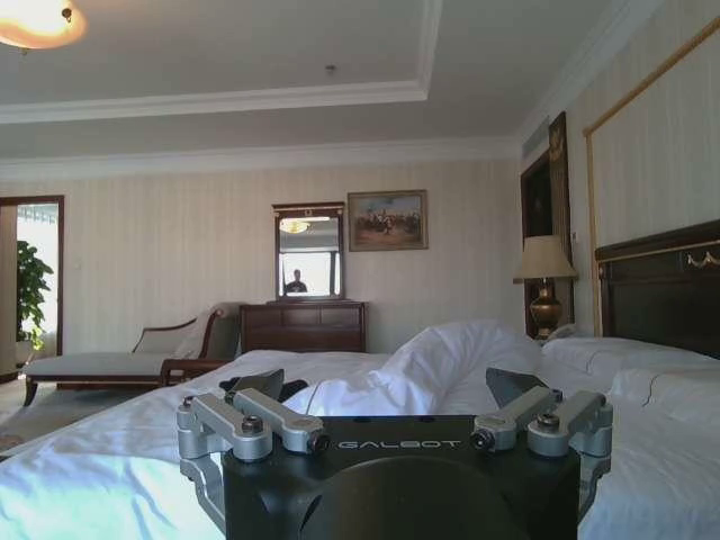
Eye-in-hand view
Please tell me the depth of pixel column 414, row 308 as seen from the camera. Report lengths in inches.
173.4 in
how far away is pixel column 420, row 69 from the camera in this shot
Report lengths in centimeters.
326.2 cm
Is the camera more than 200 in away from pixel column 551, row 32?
no
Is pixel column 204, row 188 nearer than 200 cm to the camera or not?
no
